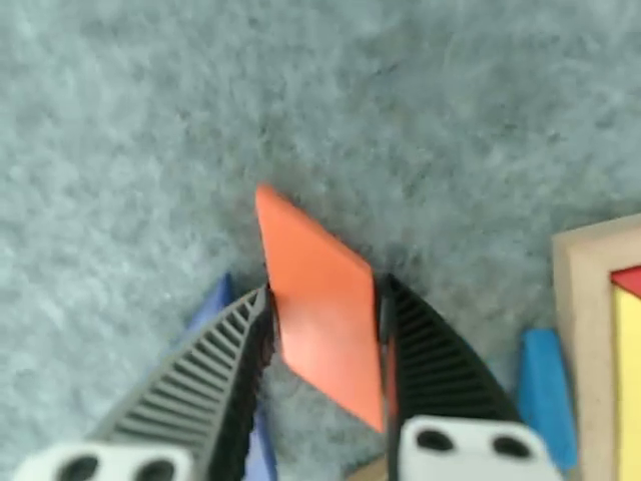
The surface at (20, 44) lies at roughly 9.2 centimeters from the camera.
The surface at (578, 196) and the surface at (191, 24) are 9.2 centimeters apart.
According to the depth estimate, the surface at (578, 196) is 10.4 centimeters from the camera.
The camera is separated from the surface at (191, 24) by 9.1 centimeters.
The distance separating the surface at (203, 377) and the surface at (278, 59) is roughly 6.5 centimeters.
